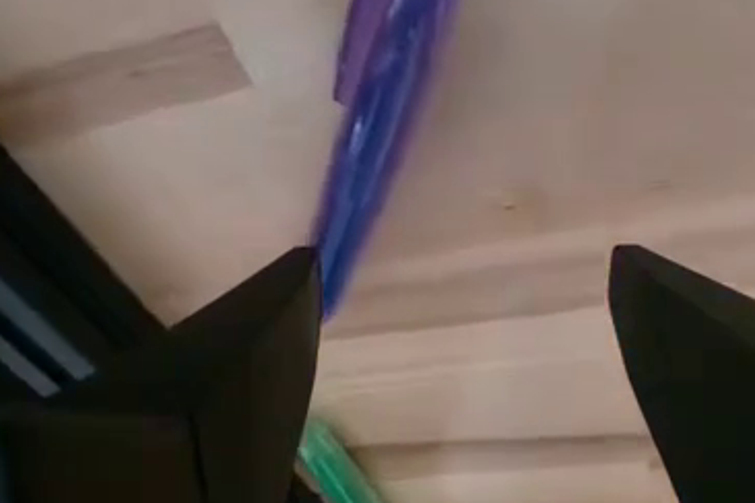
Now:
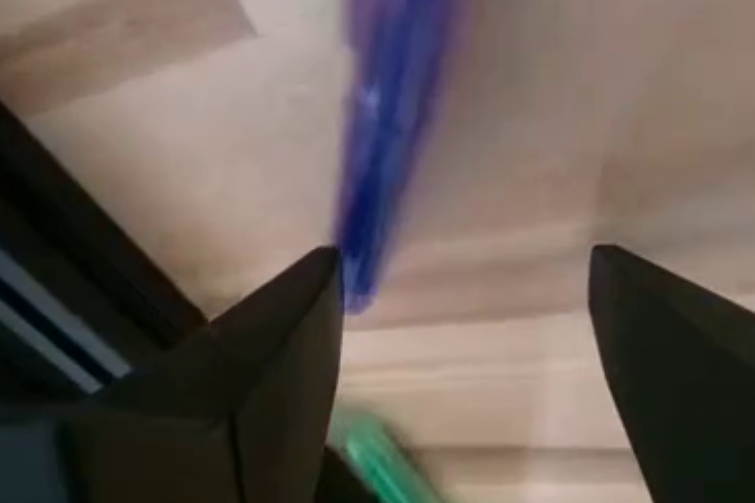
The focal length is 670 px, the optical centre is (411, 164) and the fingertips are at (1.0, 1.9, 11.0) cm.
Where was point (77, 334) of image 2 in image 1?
[51, 348]
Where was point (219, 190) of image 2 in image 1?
[197, 219]
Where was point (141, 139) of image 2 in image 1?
[127, 172]
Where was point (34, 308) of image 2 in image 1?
[9, 321]
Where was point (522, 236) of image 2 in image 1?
[471, 254]
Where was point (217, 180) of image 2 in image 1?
[196, 209]
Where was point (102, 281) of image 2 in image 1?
[75, 299]
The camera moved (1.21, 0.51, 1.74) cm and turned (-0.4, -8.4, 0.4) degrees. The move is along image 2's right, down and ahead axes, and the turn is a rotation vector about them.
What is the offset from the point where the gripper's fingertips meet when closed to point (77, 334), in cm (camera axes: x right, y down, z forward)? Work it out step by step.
In image 1: (51, 348)
Lens distortion: small
With the camera's turn undone = (51, 348) rotated by (0.4, 8.4, -0.4) degrees = (171, 334)
Disparity in x = 171 - 77 = 94 px
Pixels from centre = 171 - 411 = -240 px
Depth = (focal length * move right - pixels from centre * move ahead) / disparity = (670 * 1.21 - (-240) * 1.74) / 94 = (810.7 - (-417.6)) / 94 = 1228.3 / 94 = 13.1 cm
Right of the camera = (x - centre x) * depth / focal length = (77 - 411) * 13.1 / 670 = -6.5 cm
Down from the camera = (y - centre y) * depth / focal length = (334 - 164) * 13.1 / 670 = 3.3 cm
Offset = (right, down, depth) - fingertips = (-6.5, 3.3, 13.1) - (1.0, 1.9, 11.0) = (-7.5, 1.4, 2.1) cm
Between the fingers? no
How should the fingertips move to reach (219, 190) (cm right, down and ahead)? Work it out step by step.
In image 1: (197, 219)
Lens distortion: small
With the camera's turn undone = (197, 219) rotated by (0.4, 8.4, -0.4) degrees = (302, 214)
Disparity in x = 302 - 219 = 83 px
Pixels from centre = 302 - 411 = -109 px
Depth = (focal length * move right - pixels from centre * move ahead) / disparity = (670 * 1.21 - (-109) * 1.74) / 83 = (810.7 - (-189.66)) / 83 = 1000.36 / 83 = 12.1 cm
Right of the camera = (x - centre x) * depth / focal length = (219 - 411) * 12.1 / 670 = -3.5 cm
Down from the camera = (y - centre y) * depth / focal length = (190 - 164) * 12.1 / 670 = 0.5 cm
Offset = (right, down, depth) - fingertips = (-3.5, 0.5, 12.1) - (1.0, 1.9, 11.0) = (-4.5, -1.4, 1.1) cm
Between the fingers? maybe
